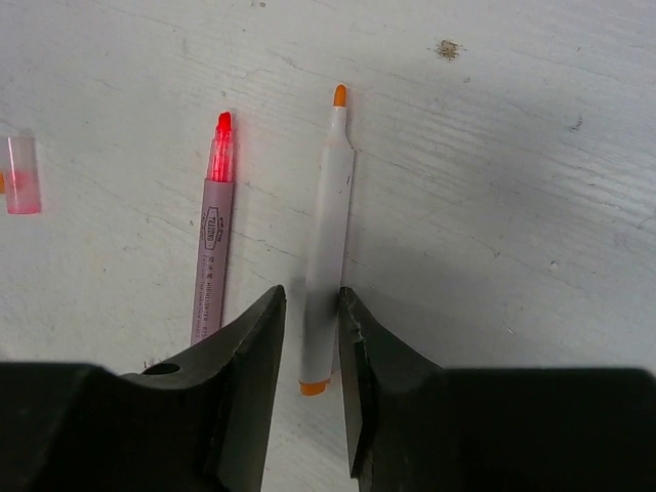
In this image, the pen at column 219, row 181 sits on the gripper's left.
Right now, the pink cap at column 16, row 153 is 17.6 centimeters from the gripper tips.
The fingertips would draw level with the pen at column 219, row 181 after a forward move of 3.6 centimeters.
